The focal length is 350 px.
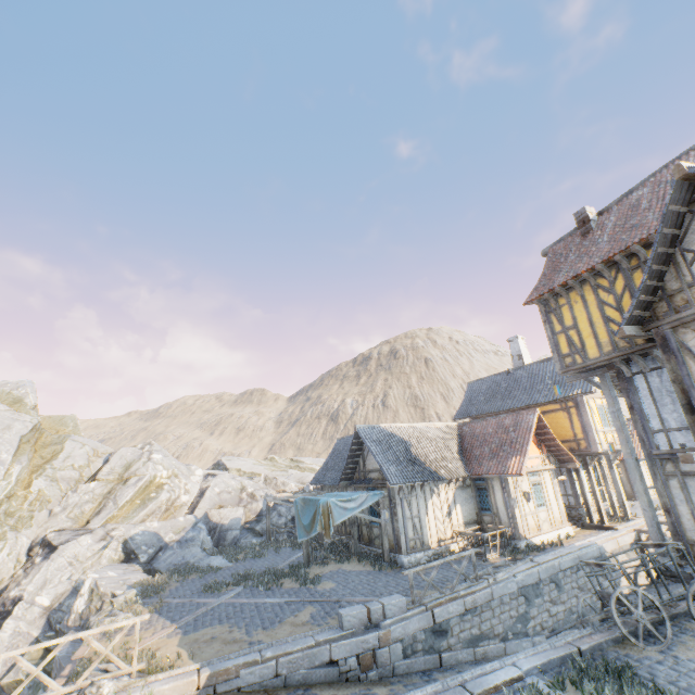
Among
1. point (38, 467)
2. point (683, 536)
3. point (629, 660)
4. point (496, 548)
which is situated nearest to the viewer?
point (629, 660)

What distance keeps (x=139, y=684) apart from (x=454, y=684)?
283 inches

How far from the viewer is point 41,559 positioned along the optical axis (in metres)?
18.2

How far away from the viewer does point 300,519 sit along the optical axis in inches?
661

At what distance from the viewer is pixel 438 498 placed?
1758 centimetres

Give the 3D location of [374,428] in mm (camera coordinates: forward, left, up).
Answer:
(19312, -1479, -4496)

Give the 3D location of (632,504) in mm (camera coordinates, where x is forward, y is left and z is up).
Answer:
(24328, -19957, -10986)

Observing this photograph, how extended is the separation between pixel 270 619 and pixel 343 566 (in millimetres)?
5748

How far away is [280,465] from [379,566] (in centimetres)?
2757

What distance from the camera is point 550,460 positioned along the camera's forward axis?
18891 mm

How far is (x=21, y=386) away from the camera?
83.8 feet

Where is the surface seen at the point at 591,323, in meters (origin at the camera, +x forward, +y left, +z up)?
(11.79, -8.27, 0.83)

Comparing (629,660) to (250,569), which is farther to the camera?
(250,569)

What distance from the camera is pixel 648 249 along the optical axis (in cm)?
1030

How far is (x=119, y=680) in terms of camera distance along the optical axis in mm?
7973

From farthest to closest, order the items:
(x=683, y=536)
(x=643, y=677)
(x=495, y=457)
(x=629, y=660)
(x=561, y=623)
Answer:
(x=495, y=457), (x=561, y=623), (x=683, y=536), (x=629, y=660), (x=643, y=677)

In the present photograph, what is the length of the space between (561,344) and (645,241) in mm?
4075

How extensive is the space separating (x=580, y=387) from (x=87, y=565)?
92.7ft

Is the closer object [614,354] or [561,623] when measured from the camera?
[614,354]

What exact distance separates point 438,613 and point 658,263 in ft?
37.7

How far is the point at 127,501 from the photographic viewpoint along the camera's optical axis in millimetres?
22125

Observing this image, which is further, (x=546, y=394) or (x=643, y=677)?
(x=546, y=394)

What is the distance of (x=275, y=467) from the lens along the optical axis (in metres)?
39.1
